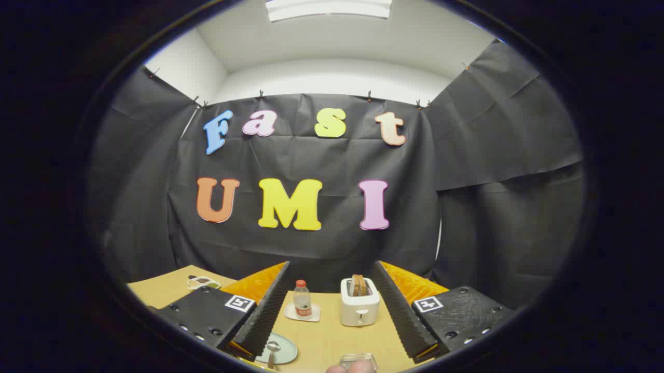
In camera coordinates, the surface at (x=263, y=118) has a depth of 0.894 m.
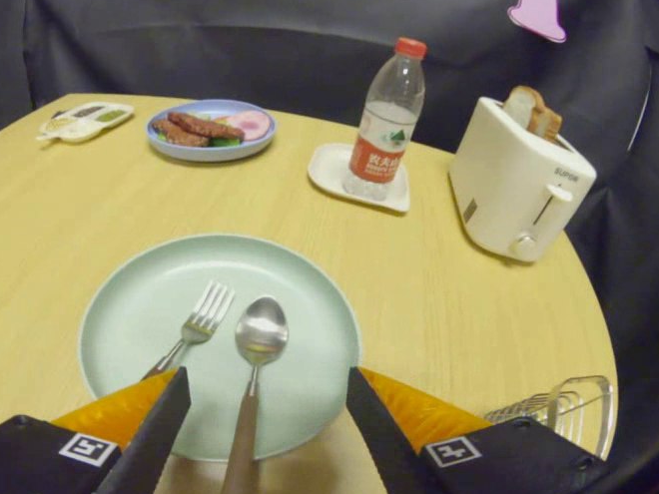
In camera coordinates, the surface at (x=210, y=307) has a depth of 0.241 m.
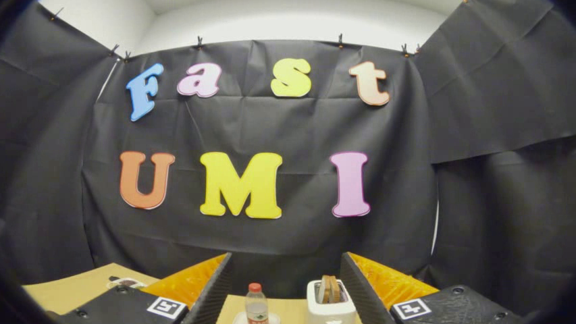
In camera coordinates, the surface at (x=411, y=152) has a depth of 0.808 m.
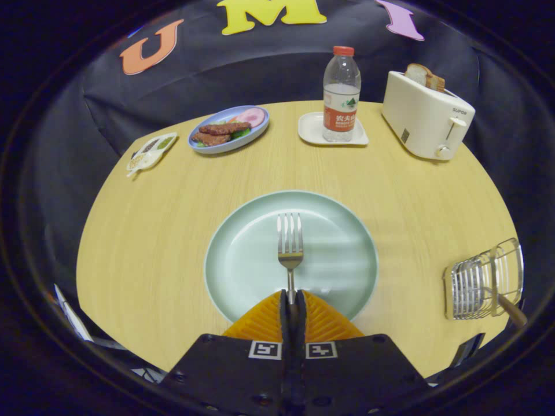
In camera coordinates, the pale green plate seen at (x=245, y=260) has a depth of 0.227 m.
